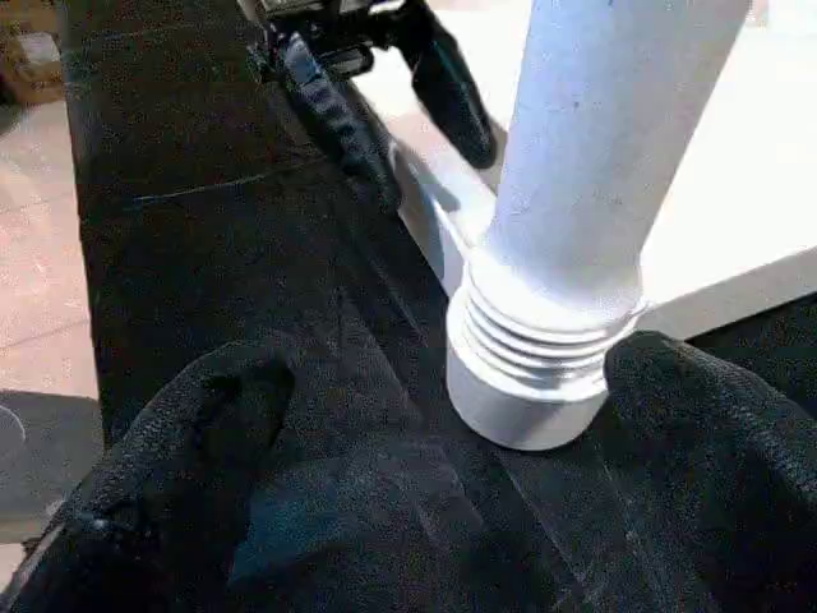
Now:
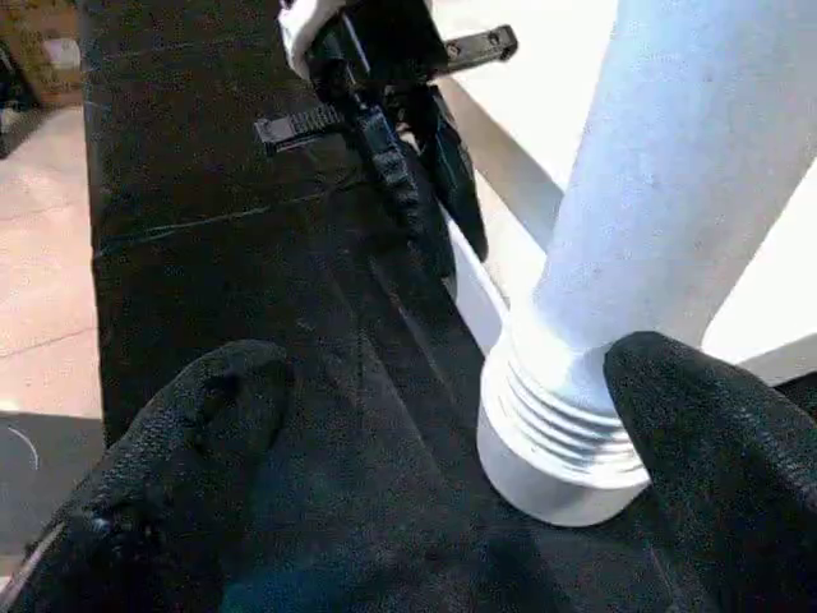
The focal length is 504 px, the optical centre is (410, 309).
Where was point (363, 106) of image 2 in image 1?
moved
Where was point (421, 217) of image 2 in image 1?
moved
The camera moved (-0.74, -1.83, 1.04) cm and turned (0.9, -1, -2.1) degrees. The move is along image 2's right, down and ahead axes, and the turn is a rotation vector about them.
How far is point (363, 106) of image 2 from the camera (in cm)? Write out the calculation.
In image 1: it moved, so can't triangulate
Depth: about 21.3 cm
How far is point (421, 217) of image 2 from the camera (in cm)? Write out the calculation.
In image 1: it moved, so can't triangulate
Depth: about 21.9 cm
